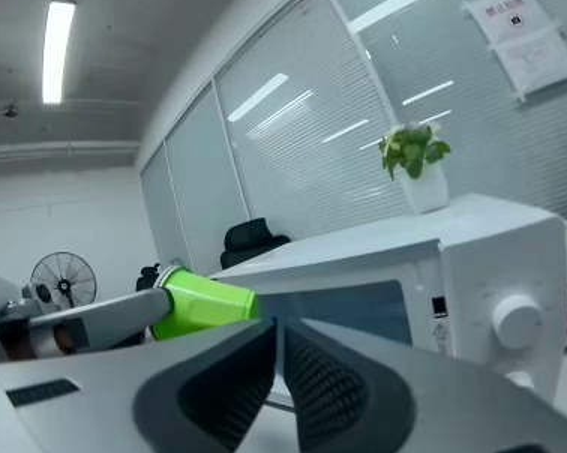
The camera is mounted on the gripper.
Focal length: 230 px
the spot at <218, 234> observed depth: 186.3 cm
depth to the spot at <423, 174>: 27.8 cm
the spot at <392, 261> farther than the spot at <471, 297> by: 6.1 cm
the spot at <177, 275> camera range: 18.4 cm
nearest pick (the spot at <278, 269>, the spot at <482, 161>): The spot at <278, 269>
